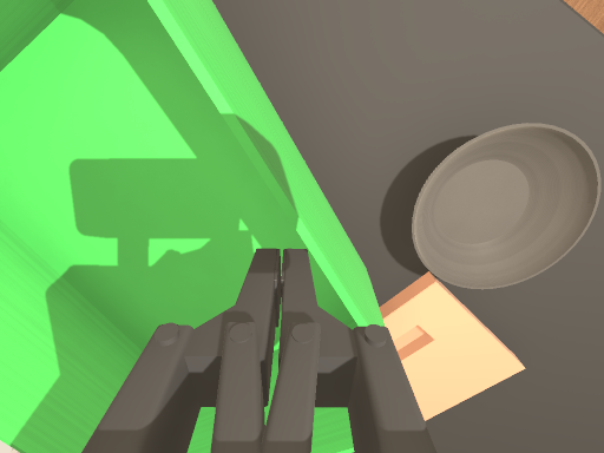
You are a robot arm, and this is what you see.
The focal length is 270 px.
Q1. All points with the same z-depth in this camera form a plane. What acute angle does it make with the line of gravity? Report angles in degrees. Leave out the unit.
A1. 66

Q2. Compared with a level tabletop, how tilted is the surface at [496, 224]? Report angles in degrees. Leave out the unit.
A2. 0

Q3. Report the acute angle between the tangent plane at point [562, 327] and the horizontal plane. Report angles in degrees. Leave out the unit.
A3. 0

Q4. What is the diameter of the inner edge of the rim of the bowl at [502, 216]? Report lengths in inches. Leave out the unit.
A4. 3.3

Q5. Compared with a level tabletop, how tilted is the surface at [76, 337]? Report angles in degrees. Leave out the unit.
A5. 90

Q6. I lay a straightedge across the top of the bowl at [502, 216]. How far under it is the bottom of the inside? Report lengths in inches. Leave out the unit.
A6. 0.7

